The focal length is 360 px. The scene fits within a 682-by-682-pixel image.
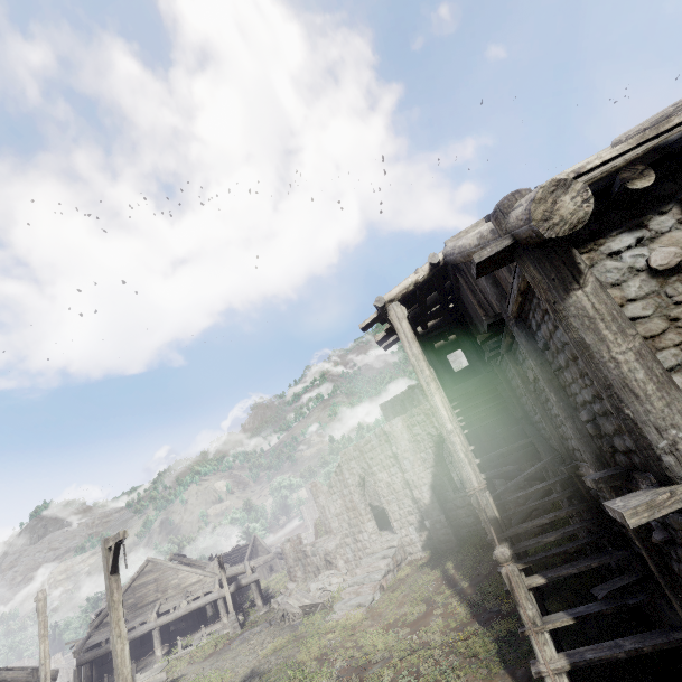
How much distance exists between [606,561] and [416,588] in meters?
13.6

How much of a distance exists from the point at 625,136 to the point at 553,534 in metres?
8.96

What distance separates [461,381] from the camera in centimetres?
1521

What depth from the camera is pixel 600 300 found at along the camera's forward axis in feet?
11.8

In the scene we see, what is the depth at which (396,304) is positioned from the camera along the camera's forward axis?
32.7 feet

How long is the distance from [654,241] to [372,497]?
35.7 metres

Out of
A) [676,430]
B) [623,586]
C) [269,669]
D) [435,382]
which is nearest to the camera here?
[676,430]

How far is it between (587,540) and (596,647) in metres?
1.69

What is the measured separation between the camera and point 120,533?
899cm

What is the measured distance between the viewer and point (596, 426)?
15.6 ft

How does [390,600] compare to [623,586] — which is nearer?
[623,586]

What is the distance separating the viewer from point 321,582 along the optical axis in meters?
23.8

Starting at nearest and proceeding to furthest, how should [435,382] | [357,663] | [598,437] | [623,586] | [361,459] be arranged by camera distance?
1. [598,437]
2. [623,586]
3. [435,382]
4. [357,663]
5. [361,459]

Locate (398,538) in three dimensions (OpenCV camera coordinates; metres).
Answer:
(3.43, 11.82, 21.40)

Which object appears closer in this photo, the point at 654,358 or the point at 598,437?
the point at 654,358

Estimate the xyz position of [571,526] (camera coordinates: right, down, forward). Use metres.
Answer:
(4.61, 3.72, 7.08)

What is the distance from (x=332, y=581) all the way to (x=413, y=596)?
8634 millimetres

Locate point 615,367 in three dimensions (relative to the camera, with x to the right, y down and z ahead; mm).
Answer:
(2640, 261, 3399)

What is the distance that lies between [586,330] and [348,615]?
19.1 m

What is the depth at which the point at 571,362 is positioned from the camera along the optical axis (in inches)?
183

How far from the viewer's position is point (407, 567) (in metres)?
19.5

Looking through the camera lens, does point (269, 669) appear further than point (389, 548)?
No

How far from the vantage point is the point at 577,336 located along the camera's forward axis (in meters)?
3.70
